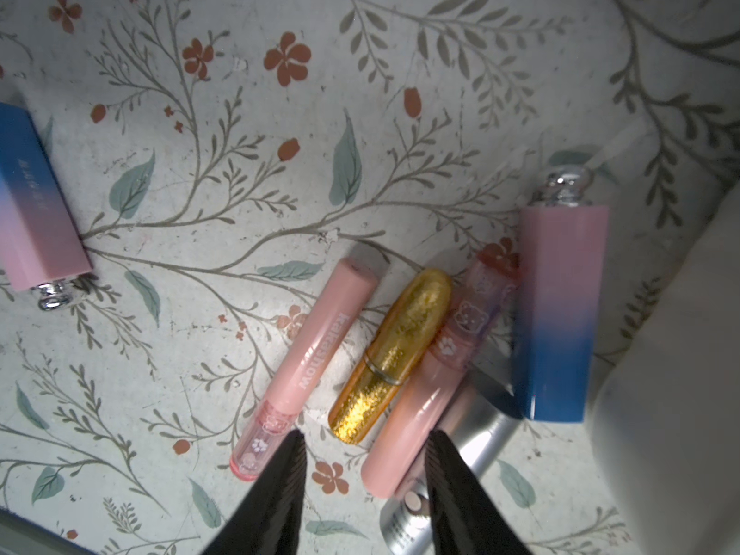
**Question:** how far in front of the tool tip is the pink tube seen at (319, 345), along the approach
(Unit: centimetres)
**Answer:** 3.6 centimetres.

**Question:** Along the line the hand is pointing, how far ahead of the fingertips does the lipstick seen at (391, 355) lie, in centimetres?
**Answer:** 3.0 centimetres.

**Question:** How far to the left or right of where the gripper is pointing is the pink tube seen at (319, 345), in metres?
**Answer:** Left by 0.021 metres.

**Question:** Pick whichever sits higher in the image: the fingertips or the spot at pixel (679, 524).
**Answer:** The fingertips.

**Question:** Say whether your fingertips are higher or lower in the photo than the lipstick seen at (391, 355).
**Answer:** Lower.

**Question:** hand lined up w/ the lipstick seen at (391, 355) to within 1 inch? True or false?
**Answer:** True.

